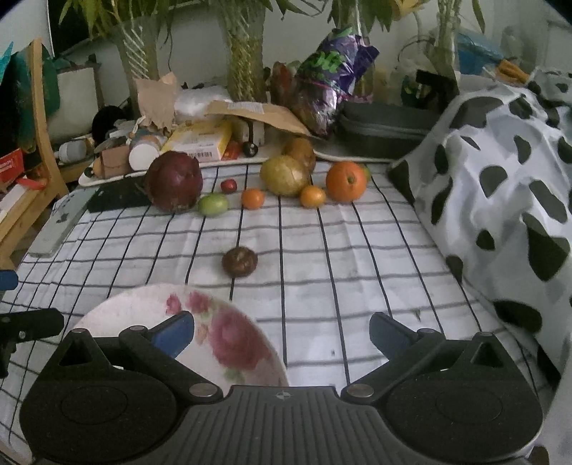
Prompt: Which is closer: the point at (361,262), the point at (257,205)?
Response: point at (361,262)

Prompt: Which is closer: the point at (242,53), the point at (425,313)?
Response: point at (425,313)

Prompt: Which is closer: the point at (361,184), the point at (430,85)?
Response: point at (361,184)

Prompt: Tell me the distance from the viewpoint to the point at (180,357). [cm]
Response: 18.7

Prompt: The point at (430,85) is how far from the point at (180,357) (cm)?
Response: 59.2

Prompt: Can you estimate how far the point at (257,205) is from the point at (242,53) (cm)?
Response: 32.8

